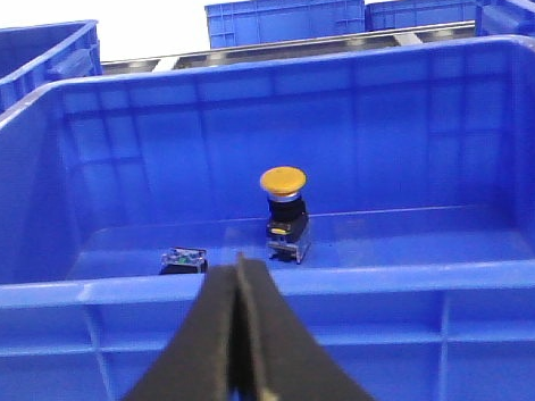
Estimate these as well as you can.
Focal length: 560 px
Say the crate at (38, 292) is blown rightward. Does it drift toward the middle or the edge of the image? The middle.
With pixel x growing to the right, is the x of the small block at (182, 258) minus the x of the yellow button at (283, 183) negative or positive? Negative.
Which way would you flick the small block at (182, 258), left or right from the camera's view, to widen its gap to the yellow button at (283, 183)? Left.
